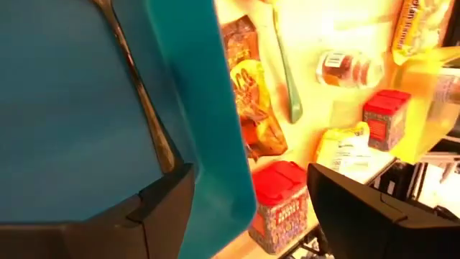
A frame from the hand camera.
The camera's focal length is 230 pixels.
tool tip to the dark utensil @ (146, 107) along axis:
0.062 m.
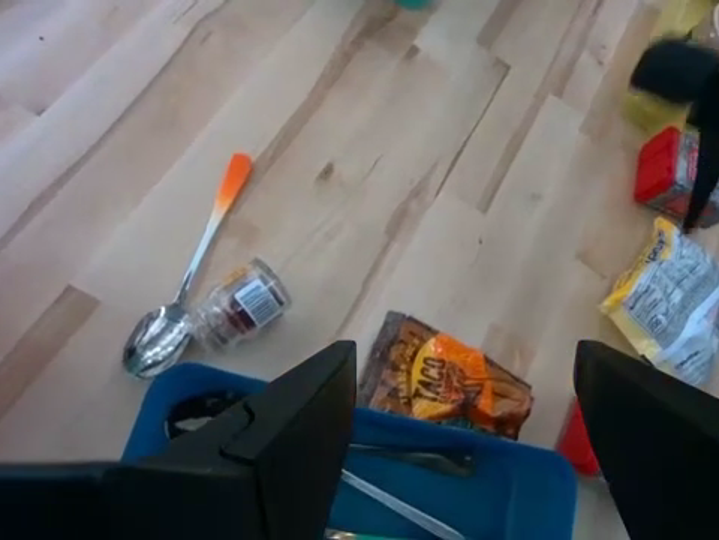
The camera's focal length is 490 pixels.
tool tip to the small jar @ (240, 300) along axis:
0.176 m.
